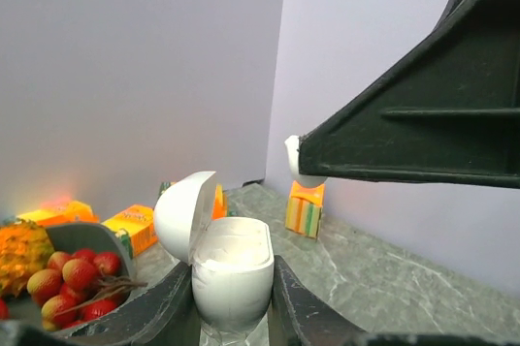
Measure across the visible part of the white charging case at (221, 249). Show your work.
Real span ~ 4.7 cm
Edges: (184, 179), (260, 320)
Apparent span = sqrt((260 - 184)**2 + (320 - 179)**2) = 160 px
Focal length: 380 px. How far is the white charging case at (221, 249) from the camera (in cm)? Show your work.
Depth = focal length * real span / apparent span = 380 * 4.7 / 160 = 11.2 cm
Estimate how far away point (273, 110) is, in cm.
94.0
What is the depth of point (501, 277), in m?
0.683
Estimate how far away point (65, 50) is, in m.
0.588
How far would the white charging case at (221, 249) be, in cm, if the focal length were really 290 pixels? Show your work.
Depth = focal length * real span / apparent span = 290 * 4.7 / 160 = 8.5 cm
